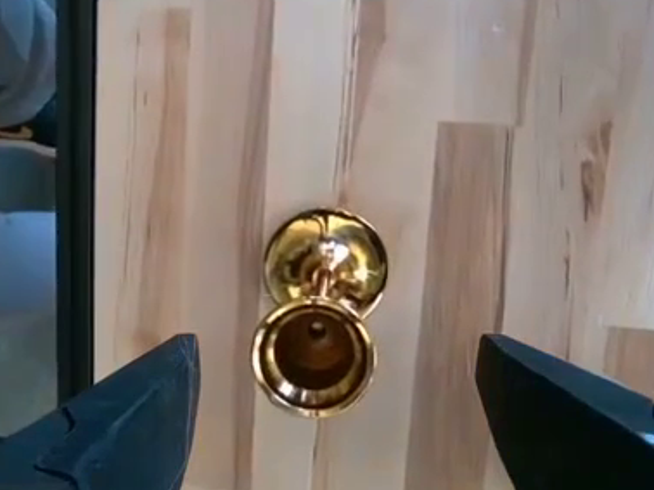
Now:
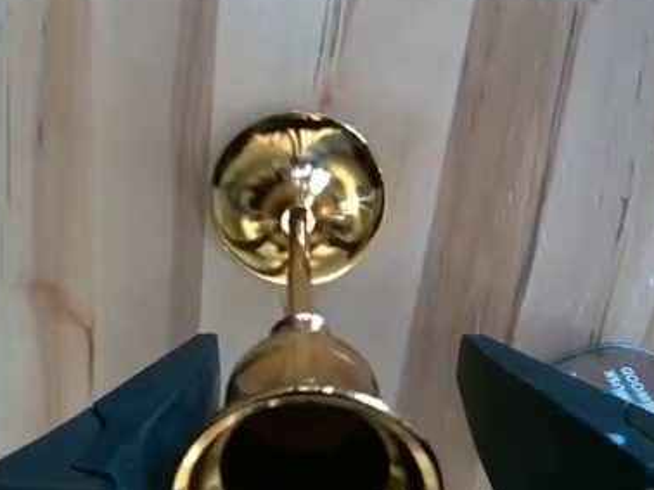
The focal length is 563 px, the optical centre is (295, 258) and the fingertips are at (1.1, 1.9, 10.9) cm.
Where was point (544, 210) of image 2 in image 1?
[506, 270]
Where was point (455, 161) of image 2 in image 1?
[437, 239]
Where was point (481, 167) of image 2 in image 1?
[456, 241]
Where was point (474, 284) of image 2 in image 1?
[461, 331]
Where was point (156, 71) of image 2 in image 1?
[227, 187]
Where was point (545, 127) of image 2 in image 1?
[499, 210]
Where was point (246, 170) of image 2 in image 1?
[286, 249]
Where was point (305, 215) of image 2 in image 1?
[328, 274]
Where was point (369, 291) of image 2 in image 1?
[381, 338]
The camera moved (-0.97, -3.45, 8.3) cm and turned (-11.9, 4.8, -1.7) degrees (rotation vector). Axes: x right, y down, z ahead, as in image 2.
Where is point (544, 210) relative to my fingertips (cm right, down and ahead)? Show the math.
Match in image 1: (506, 270)
Lens distortion: small
With the camera's turn undone = (506, 270) rotated by (11.9, -4.8, 1.7) degrees = (458, 159)
Parallax in x = 458 - 544 = -86 px
Pixels from centre = 458 - 295 = 163 px
Depth = (focal length * move right - pixels from centre * move ahead) / parallax = (563 * (-0.97) - 163 * 8.3) / (-86) = (-546.11 - 1352.9) / (-86) = -1899.01 / (-86) = 22.1 cm
Right of the camera = (x - centre x) * depth / focal length = (544 - 295) * 22.1 / 563 = 9.8 cm
Down from the camera = (y - centre y) * depth / focal length = (210 - 258) * 22.1 / 563 = -1.9 cm
From the fingertips = (right, down, depth) - fingertips = (9.8, -1.9, 22.1) - (1.1, 1.9, 10.9) = (8.7, -3.8, 11.2) cm
Between the fingers? no
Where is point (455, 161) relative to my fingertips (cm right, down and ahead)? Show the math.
Match in image 1: (437, 239)
Lens distortion: small
With the camera's turn undone = (437, 239) rotated by (11.9, -4.8, 1.7) degrees = (393, 124)
Parallax in x = 393 - 455 = -62 px
Pixels from centre = 393 - 295 = 98 px
Depth = (focal length * move right - pixels from centre * move ahead) / parallax = (563 * (-0.97) - 98 * 8.3) / (-62) = (-546.11 - 813.4) / (-62) = -1359.51 / (-62) = 21.9 cm
Right of the camera = (x - centre x) * depth / focal length = (455 - 295) * 21.9 / 563 = 6.2 cm
Down from the camera = (y - centre y) * depth / focal length = (161 - 258) * 21.9 / 563 = -3.8 cm
From the fingertips = (right, down, depth) - fingertips = (6.2, -3.8, 21.9) - (1.1, 1.9, 10.9) = (5.1, -5.7, 11.0) cm
Between the fingers? no
